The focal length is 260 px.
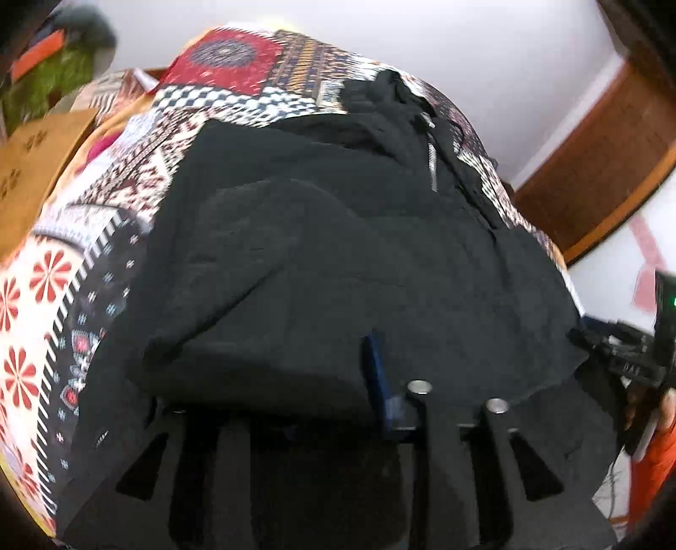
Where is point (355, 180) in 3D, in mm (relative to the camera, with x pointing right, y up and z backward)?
(14, 83, -223)

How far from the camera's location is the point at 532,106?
110.6 cm

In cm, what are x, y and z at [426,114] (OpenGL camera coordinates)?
(11.7, 21.3, -28.9)

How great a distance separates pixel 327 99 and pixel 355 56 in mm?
234

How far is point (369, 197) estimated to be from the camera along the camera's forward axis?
0.728ft

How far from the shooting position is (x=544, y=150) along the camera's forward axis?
140.7 centimetres

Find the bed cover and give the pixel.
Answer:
[64, 296]

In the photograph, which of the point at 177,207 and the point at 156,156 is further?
the point at 156,156

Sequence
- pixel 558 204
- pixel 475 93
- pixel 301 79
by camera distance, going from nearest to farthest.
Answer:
pixel 301 79, pixel 475 93, pixel 558 204

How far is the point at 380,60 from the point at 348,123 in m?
1.173

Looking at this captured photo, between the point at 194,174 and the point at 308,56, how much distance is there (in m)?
0.421

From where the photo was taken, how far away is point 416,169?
0.266m

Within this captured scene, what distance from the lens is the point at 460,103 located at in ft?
3.879

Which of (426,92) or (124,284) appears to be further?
(426,92)

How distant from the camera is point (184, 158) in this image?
0.176m

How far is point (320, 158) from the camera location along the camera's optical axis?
220 millimetres

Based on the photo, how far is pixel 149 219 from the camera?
15.7cm

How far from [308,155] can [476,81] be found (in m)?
1.513
